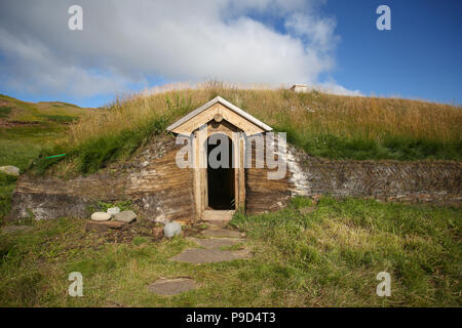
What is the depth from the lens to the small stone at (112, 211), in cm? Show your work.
Edges: (106, 210), (120, 210)
True span across the line of sight ≈ 35.7 cm
Apparent span = 120 - 106 = 14 px
Focal length ≈ 230 px
Depth = focal length × true span / apparent span = 230 × 35.7 / 14 = 586.5 cm
